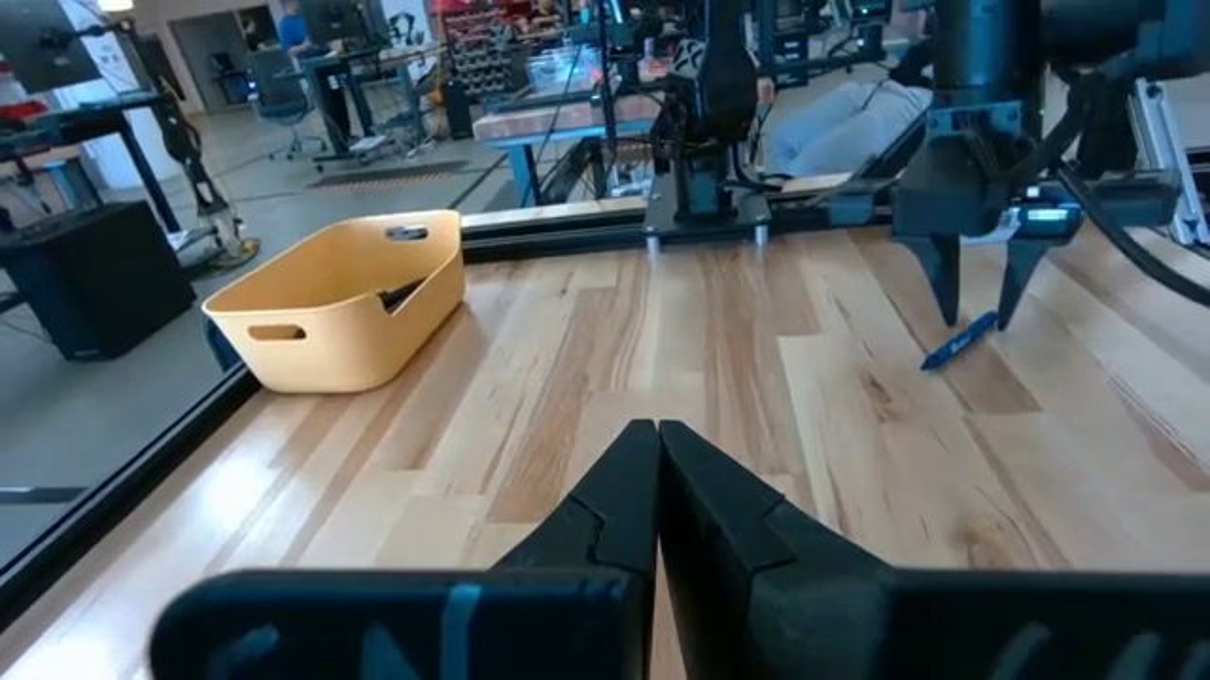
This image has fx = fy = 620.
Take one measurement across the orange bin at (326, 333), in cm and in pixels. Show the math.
True size ≈ 20.7 cm
Edge pixels: (249, 367), (459, 244)
Size in the image = √((459 − 249)² + (367 − 244)²) = 243 px
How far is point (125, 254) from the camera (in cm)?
276.7
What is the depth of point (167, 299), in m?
2.965
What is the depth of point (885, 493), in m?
0.301
